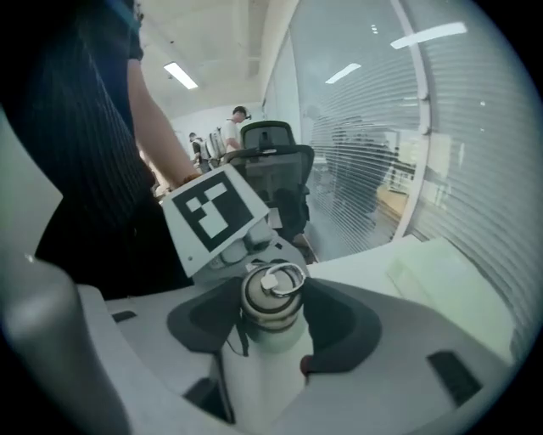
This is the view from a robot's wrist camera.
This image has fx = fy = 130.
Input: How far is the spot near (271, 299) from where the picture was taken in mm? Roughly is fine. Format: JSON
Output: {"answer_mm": 86}
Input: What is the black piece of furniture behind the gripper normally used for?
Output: It is a chair, normally used for sitting on.
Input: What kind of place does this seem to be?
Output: It looks like an indoor office or workspace with glass partitions and ceiling lights.
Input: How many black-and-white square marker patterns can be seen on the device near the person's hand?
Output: Just one
